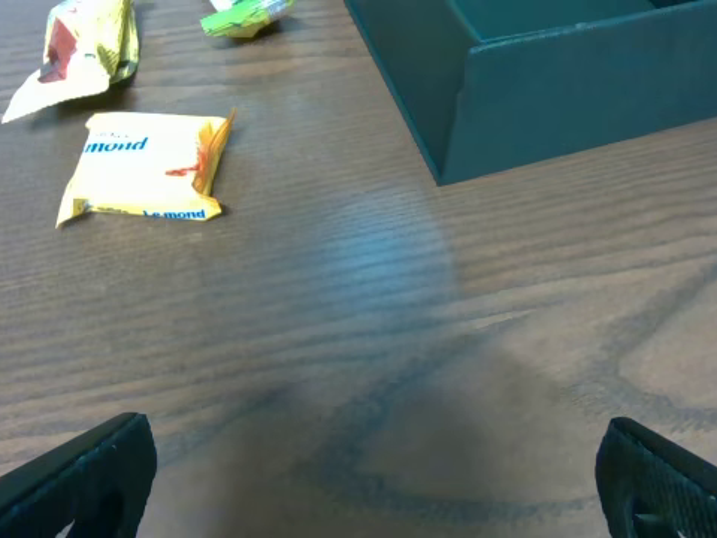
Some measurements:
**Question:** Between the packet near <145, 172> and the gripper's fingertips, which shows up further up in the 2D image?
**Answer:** the packet near <145, 172>

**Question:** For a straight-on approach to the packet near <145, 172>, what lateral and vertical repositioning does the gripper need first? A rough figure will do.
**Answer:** 100 mm left; 16 mm up

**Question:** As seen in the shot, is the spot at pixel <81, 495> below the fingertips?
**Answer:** yes

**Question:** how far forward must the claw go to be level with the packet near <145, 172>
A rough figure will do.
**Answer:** 141 mm

